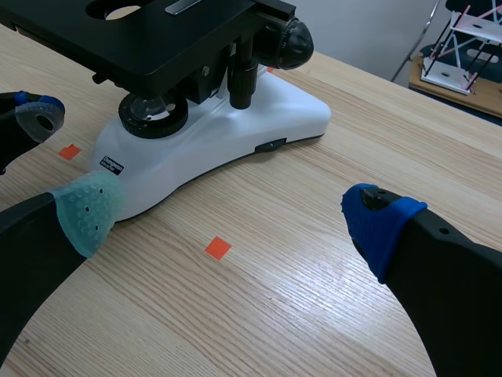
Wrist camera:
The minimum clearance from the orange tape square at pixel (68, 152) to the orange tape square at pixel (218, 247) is 20cm.
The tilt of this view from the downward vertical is 34°.
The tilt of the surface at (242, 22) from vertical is 2°.
